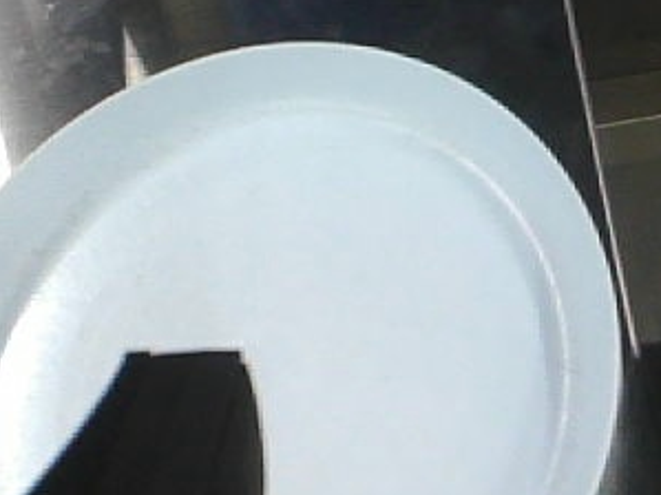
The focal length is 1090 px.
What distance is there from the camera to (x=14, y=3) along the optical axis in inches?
15.26

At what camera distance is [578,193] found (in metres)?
0.274

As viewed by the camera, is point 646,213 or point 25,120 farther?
point 646,213

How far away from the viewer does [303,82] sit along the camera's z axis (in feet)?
1.056

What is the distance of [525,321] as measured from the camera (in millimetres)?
277

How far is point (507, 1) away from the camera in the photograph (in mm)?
332

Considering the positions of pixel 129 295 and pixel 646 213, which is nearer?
pixel 129 295

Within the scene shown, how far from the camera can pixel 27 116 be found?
0.360m

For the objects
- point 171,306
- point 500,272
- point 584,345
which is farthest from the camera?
point 171,306

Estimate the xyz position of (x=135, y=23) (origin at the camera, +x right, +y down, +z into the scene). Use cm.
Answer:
(-6.5, -7.5, 36.9)

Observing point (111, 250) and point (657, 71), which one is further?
point (657, 71)

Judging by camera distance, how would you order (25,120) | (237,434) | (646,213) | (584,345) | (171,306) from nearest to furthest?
(237,434) → (584,345) → (171,306) → (25,120) → (646,213)

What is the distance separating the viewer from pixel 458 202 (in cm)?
29.8

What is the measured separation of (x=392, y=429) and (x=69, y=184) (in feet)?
0.396

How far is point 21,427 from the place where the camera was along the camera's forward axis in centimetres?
30.4

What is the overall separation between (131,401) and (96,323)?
216 millimetres

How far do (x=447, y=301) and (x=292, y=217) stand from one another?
5.3 centimetres

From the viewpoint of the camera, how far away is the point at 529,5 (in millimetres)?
329

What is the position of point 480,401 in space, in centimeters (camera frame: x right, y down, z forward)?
(3.7, 3.7, 27.3)

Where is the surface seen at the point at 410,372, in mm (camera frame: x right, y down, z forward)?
(20, 31, 282)

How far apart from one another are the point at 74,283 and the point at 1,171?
0.181ft

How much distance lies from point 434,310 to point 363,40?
9.7 cm

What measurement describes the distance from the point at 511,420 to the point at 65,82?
0.613 feet
